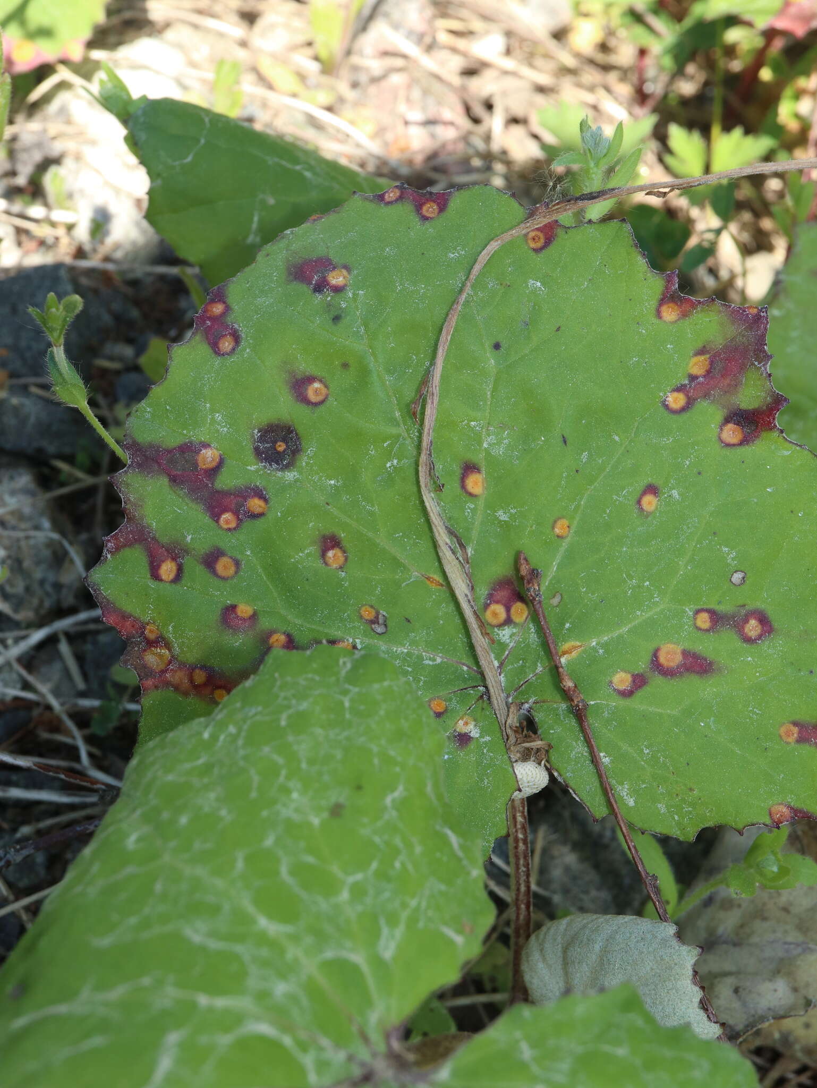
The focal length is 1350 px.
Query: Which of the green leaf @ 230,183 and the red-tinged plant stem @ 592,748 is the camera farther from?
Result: the green leaf
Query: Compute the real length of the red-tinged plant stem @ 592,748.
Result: 7.8 cm
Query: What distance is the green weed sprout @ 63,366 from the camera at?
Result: 19.7 cm
